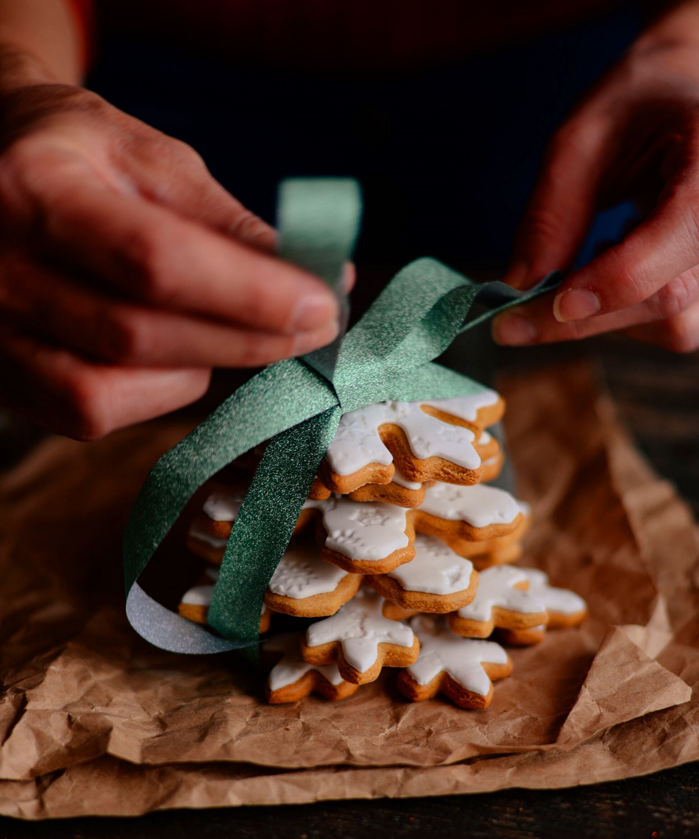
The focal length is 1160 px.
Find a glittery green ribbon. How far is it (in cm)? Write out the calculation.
Location: (302, 414)
Opposite edges: (147, 639), (420, 259)
Span in the image = sqrt((420 - 147)^2 + (639 - 259)^2) = 468 px
Real span ≈ 14.5 cm
Distance from the camera = focal length * real span / span in the image = 1160 * 14.5 / 468 = 35.9 cm
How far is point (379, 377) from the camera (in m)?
0.368
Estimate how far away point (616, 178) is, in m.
0.440
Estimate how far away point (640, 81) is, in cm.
43.0
